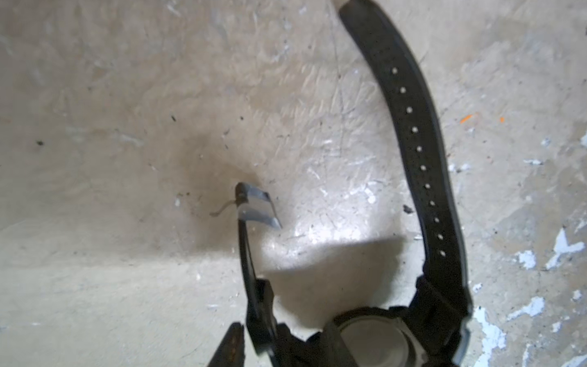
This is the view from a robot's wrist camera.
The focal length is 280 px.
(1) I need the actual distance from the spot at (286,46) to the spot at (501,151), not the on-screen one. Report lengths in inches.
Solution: I'd say 4 inches.
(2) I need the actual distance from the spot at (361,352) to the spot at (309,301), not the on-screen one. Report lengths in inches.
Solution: I'd say 1 inch.
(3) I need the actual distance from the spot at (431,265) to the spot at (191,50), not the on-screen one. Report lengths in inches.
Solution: I'd say 5 inches.
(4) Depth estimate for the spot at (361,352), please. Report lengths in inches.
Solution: About 5 inches from the camera.
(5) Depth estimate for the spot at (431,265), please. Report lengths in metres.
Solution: Estimated at 0.12 metres.
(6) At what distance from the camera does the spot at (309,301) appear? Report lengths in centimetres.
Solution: About 13 centimetres.
